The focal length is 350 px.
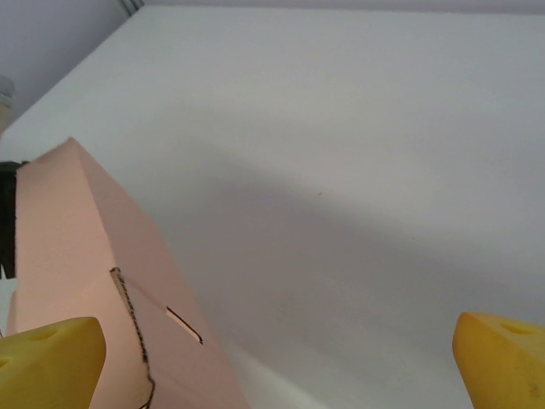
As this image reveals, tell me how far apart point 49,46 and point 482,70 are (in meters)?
0.73

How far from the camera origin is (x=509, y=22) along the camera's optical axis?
394mm

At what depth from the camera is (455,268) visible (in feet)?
0.87

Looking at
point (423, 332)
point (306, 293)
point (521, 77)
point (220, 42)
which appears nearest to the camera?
point (423, 332)

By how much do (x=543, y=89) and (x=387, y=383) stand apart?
308 mm

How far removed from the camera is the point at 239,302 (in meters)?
0.30

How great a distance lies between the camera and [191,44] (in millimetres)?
589

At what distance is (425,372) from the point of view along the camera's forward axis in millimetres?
234

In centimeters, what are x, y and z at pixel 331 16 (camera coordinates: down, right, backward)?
(-27.5, 8.6, -51.0)

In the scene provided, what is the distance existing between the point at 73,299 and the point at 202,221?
23.4cm

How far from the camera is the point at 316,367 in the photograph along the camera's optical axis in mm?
256

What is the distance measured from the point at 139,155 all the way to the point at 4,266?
26.7cm

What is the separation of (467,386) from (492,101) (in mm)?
334

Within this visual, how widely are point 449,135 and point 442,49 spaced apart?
0.446 ft

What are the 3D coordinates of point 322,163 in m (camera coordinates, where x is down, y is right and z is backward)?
(-0.042, 0.051, -0.361)

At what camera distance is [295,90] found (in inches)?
17.31

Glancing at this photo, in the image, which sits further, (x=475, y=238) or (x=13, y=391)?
(x=475, y=238)

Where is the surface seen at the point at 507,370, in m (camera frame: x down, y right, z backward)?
(0.035, 0.050, -0.075)

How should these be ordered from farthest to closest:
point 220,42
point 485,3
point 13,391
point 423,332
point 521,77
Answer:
1. point 220,42
2. point 485,3
3. point 521,77
4. point 423,332
5. point 13,391

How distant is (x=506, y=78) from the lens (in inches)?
13.82

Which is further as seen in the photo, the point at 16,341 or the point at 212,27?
the point at 212,27

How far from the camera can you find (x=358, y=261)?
0.29 metres

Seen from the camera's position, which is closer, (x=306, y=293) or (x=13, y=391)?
(x=13, y=391)
